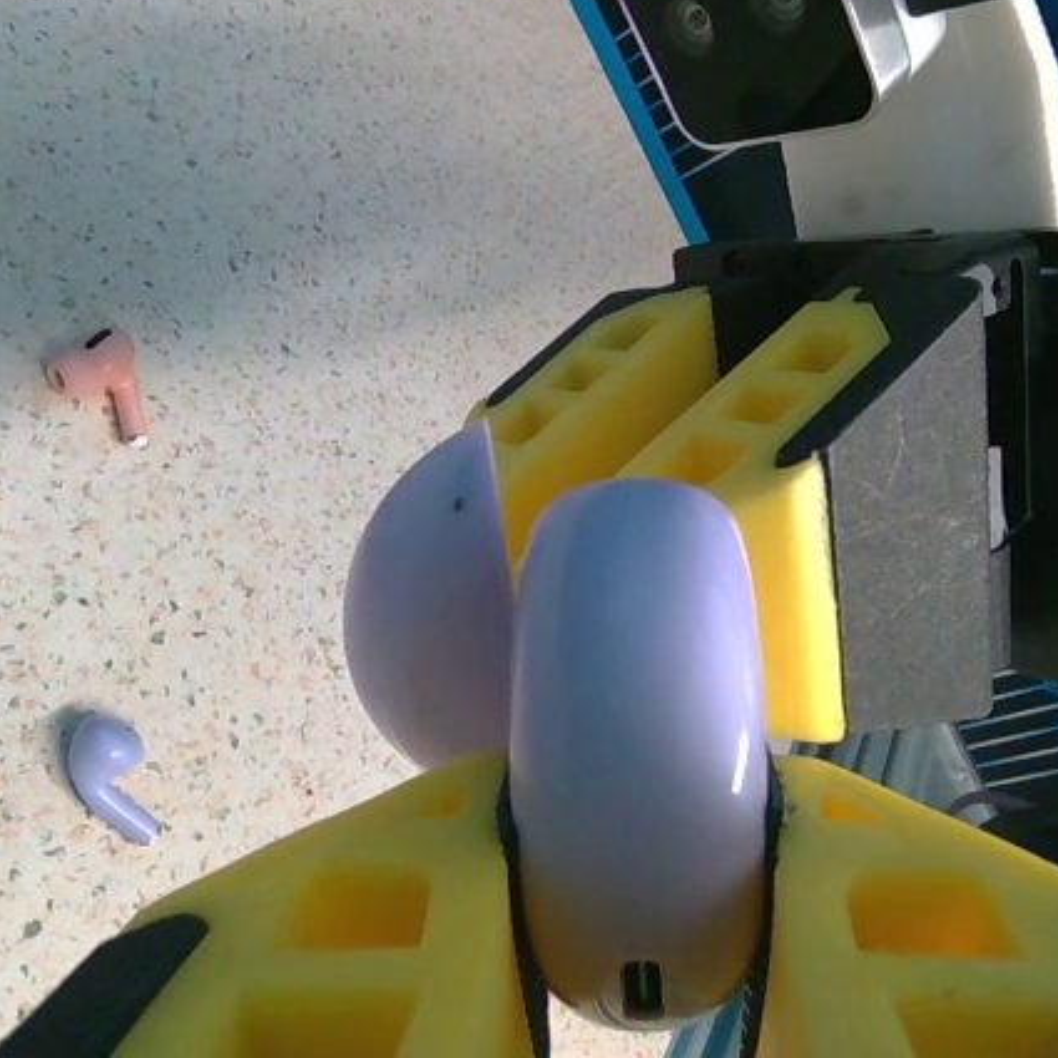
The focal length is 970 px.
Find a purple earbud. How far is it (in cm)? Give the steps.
Location: (103, 748)
Edges: (97, 714), (119, 831)
Size in pixels = √((119 - 97)² + (831 - 714)²) = 119 px
Real size ≈ 2.8 cm
Depth = focal length · real size / size in pixels = 970 · 2.8 / 119 = 22.8 cm
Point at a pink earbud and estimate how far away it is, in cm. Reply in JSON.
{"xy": [98, 367], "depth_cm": 25.2}
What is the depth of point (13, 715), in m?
0.216
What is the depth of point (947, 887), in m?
0.068
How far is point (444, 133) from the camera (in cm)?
45.3
